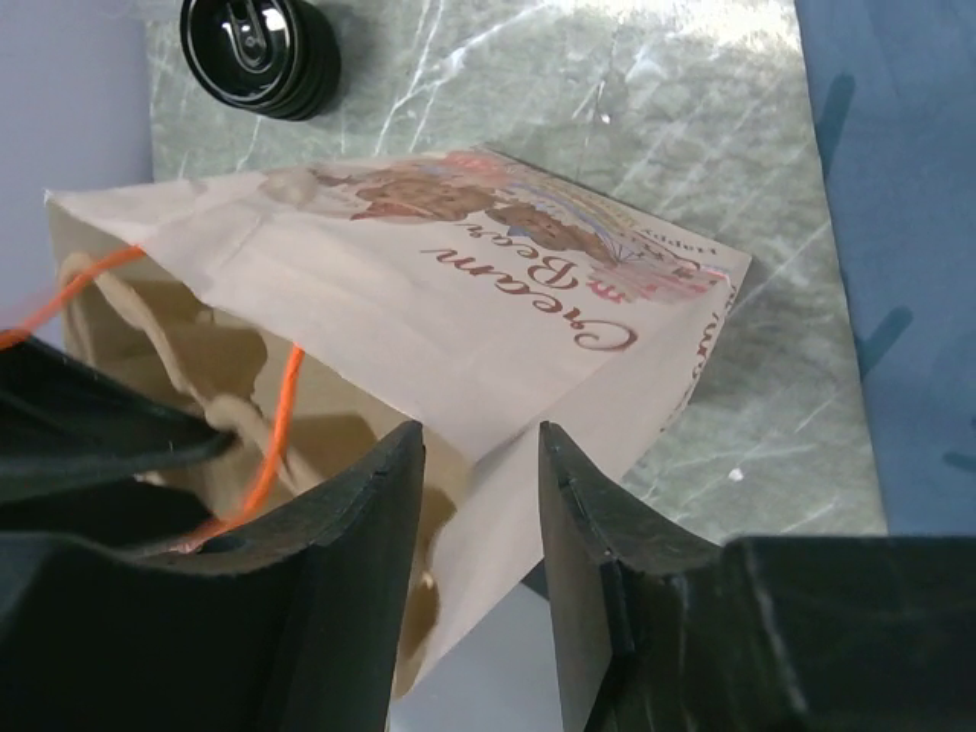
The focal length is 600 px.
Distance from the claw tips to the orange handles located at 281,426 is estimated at 8 centimetres.
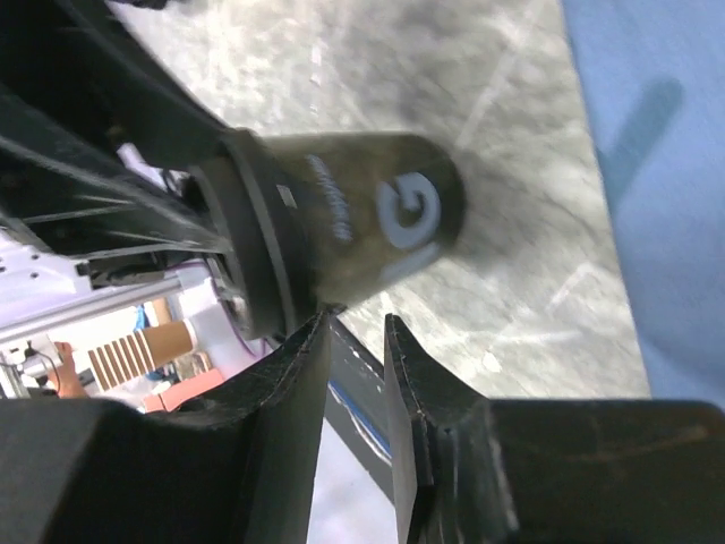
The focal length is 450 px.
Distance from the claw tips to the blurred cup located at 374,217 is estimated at 4 centimetres.
